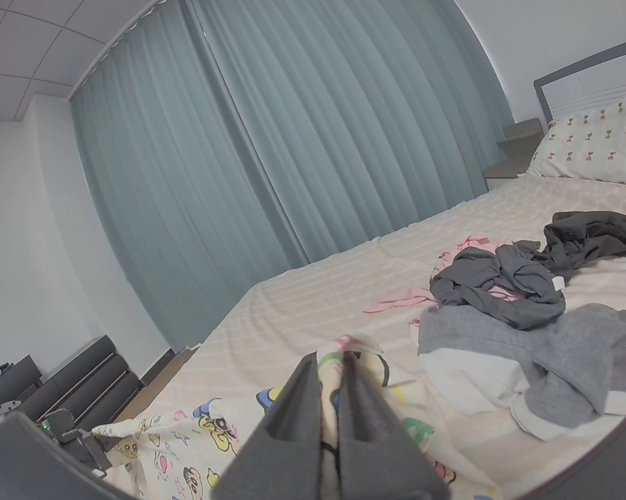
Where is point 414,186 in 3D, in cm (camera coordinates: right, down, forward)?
(61.1, -37.9, 125.2)

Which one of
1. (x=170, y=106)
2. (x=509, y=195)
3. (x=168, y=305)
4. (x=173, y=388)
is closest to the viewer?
(x=173, y=388)

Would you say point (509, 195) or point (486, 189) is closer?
point (509, 195)

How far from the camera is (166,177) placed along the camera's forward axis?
4.702 feet

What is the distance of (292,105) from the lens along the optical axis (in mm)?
1200

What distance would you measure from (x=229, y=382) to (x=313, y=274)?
2.037 ft

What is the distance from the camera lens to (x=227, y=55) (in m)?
1.13

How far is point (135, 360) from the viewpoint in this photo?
5.093ft

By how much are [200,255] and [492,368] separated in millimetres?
1730

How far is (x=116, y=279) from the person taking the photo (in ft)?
5.37

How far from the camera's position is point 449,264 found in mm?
480

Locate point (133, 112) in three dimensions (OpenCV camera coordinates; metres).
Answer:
(-1.435, -1.057, 1.309)

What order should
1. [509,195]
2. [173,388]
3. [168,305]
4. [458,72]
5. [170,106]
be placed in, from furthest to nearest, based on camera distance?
[168,305], [170,106], [458,72], [509,195], [173,388]

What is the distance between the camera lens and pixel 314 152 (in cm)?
127.2

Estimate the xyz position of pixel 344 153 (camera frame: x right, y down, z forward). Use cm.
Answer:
(18.7, -57.0, 125.1)

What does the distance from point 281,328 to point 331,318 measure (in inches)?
7.13

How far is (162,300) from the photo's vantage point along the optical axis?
5.784 ft

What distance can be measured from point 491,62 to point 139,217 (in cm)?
280.7

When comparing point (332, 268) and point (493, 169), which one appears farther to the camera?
point (493, 169)

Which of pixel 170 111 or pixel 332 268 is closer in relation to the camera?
pixel 332 268

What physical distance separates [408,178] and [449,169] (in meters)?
0.27

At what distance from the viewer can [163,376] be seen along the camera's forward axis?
63.46 inches

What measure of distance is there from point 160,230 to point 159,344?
3.690ft
